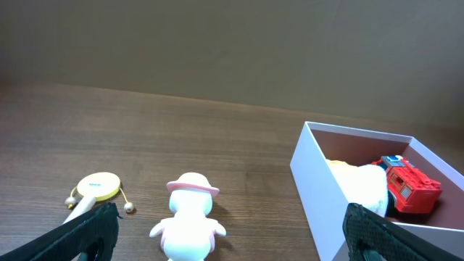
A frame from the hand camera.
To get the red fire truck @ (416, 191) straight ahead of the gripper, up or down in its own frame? Move down.
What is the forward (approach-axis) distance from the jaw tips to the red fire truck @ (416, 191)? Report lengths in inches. The red fire truck @ (416, 191): 6.8 in.
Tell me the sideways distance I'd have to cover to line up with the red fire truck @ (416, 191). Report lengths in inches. Estimate: 9.6 in to the right.
